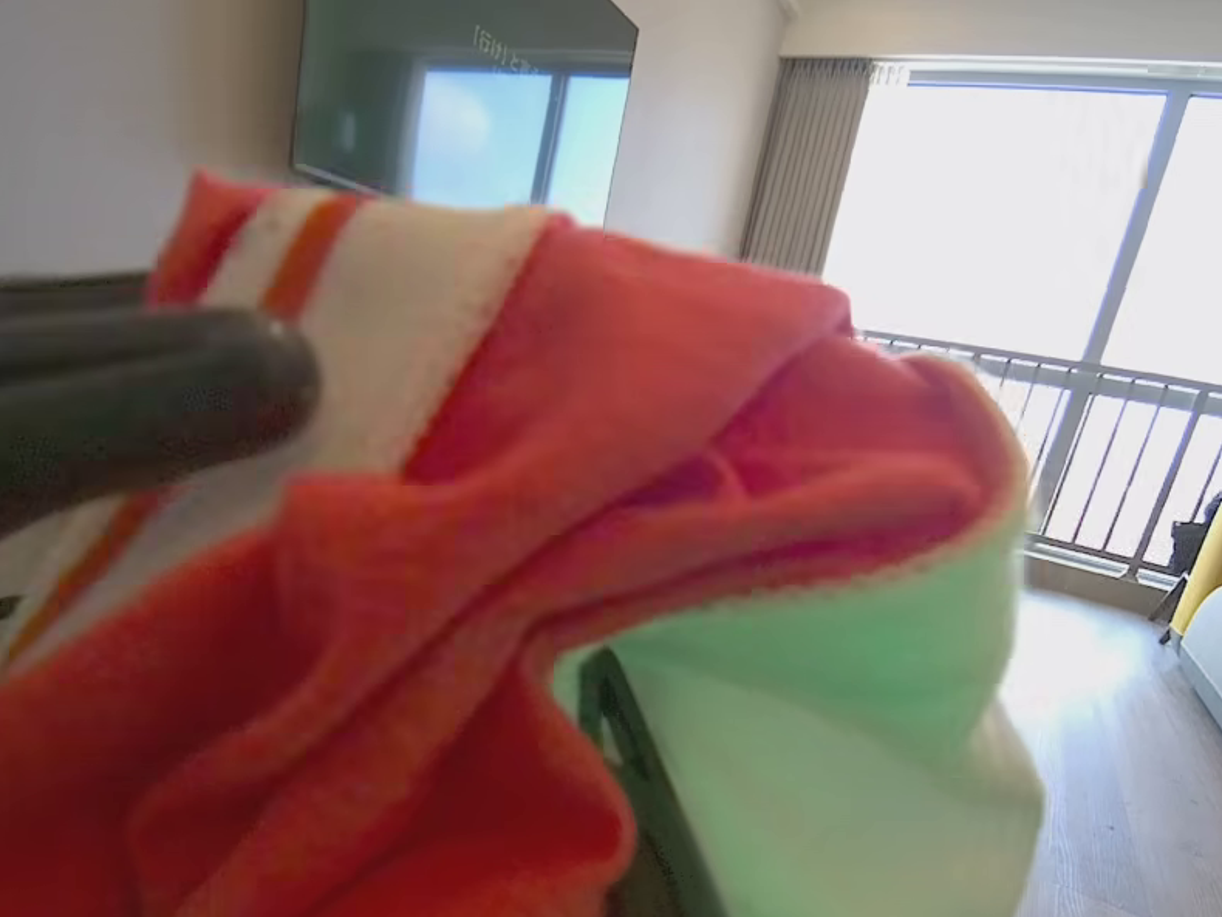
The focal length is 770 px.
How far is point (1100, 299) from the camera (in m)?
2.895
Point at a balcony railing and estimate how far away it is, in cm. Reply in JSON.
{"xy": [1142, 441], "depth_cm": 291.2}
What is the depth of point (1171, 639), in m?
2.421
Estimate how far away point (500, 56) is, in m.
1.760
